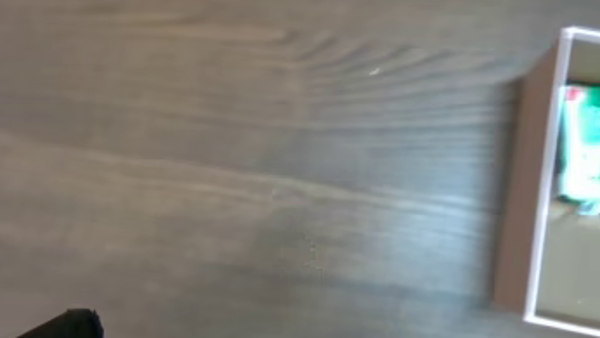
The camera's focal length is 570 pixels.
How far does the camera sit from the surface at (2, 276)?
Around 467 millimeters.
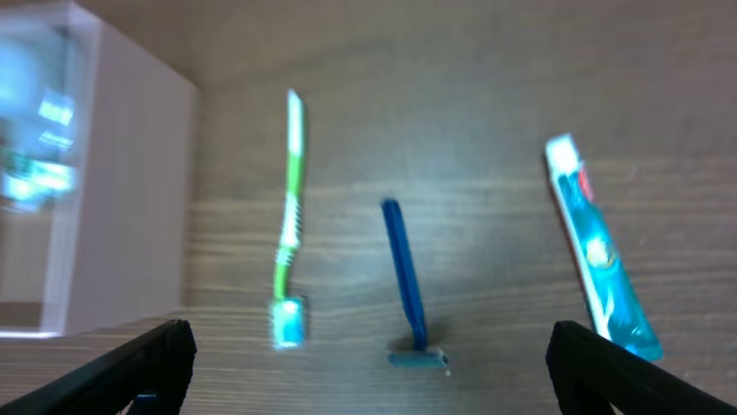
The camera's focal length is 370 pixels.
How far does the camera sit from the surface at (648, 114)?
Around 251 millimeters.
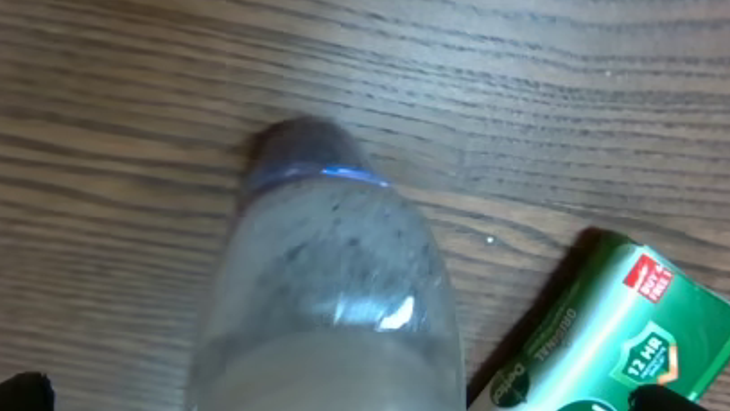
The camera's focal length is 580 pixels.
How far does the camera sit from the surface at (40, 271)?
Around 187 millimeters.
